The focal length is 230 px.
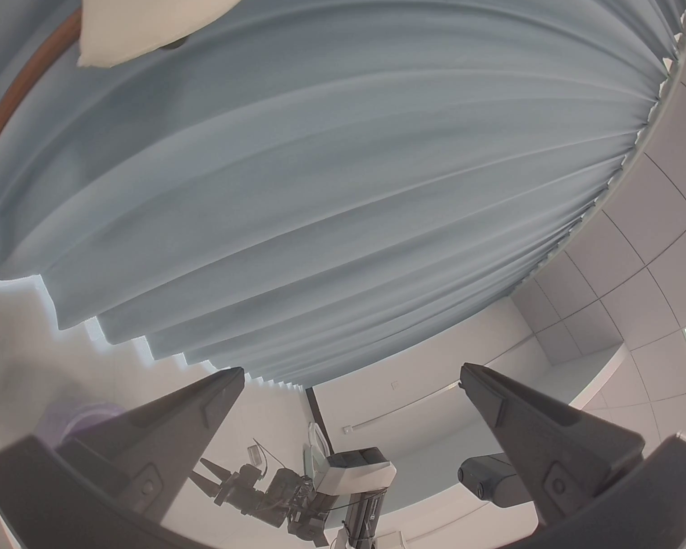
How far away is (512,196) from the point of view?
0.58m

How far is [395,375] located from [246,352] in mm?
1979

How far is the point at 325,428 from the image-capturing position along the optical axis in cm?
231.2

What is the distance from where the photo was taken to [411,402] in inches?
91.37

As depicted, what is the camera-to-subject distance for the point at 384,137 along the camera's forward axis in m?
0.37

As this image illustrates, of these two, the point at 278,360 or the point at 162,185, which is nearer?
the point at 162,185

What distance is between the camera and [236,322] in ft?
2.26

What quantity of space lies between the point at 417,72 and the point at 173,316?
0.70 m

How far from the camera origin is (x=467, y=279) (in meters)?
1.18

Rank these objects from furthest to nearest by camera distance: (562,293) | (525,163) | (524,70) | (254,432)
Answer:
(562,293) → (254,432) → (525,163) → (524,70)

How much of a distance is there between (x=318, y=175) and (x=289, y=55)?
19.2 cm

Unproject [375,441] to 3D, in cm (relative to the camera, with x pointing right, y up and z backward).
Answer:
(33.1, -178.0, -219.0)

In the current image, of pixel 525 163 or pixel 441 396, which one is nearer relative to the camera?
pixel 525 163

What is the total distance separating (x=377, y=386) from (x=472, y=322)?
1344 millimetres

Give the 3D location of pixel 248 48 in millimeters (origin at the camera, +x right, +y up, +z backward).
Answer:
(-123, 284, -204)

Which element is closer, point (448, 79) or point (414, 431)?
point (448, 79)

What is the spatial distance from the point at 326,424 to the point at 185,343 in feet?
7.21

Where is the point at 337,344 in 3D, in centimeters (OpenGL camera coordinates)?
(-3.2, -39.3, -129.3)

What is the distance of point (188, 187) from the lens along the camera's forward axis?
341 millimetres

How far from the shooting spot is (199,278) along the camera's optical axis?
50.4 centimetres

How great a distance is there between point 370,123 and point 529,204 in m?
0.77

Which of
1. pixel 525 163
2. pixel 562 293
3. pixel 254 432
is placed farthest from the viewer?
pixel 562 293

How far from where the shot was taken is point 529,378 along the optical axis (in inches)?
85.64
